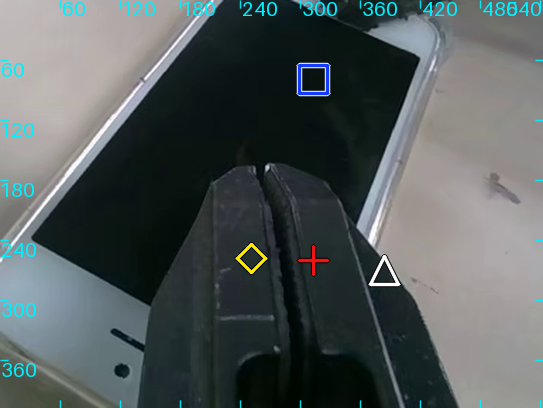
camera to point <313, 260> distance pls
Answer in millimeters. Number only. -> 67
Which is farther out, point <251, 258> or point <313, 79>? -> point <313, 79>
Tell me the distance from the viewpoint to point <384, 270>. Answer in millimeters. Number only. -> 70
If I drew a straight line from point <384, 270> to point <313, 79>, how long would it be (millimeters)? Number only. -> 65
